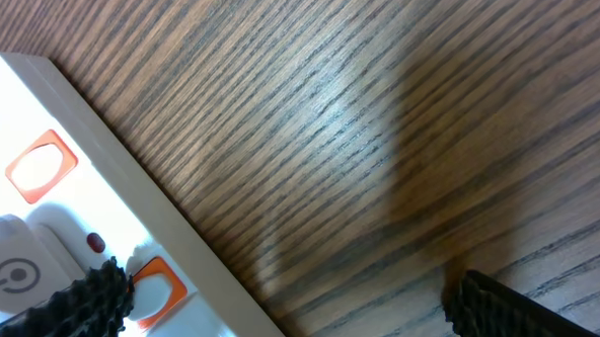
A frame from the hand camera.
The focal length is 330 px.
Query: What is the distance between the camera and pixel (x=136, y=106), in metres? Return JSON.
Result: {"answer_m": 0.12}
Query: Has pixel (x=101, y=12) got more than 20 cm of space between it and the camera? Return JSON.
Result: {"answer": false}
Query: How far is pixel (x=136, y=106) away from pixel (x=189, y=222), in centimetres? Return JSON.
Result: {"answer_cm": 5}
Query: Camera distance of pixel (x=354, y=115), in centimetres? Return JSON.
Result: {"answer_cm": 10}
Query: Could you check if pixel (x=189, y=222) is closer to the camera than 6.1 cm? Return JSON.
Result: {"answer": false}
